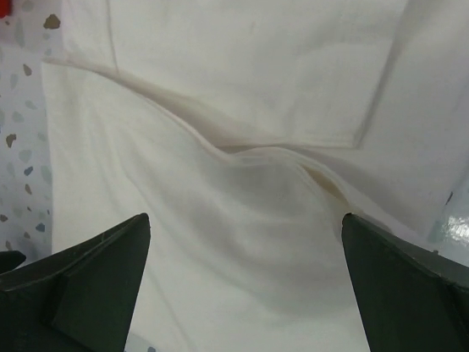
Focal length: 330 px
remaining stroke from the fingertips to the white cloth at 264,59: 9.3 cm
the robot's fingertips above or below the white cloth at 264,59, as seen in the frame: below
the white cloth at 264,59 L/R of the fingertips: right
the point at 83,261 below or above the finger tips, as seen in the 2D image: below
